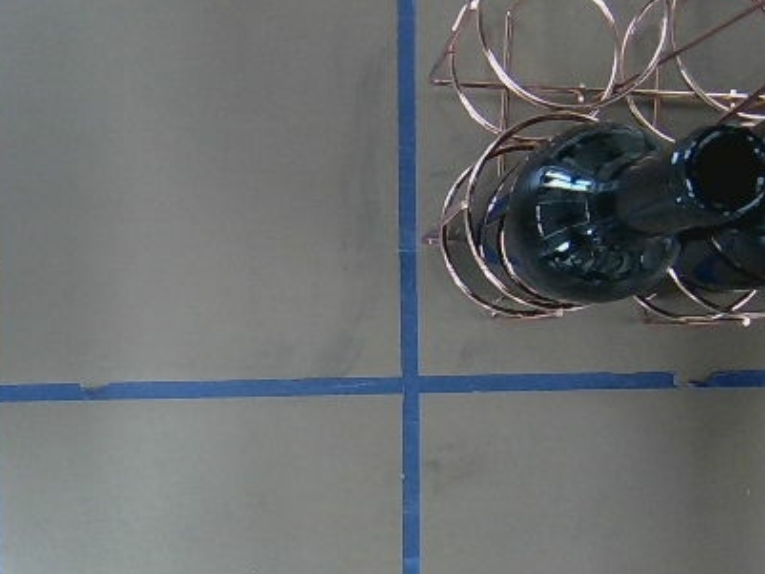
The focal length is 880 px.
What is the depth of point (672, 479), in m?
0.514
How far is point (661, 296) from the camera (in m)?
0.503
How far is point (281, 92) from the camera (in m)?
0.496
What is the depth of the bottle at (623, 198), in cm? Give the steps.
Physical size ≈ 6.6 cm
Opposite edges: (568, 131), (673, 260)
Size in pixels = √((673 - 568)² + (260 - 131)²) = 166 px
Distance from the camera = focal length × physical size / size in pixels = 880 × 6.6 / 166 = 35.0 cm
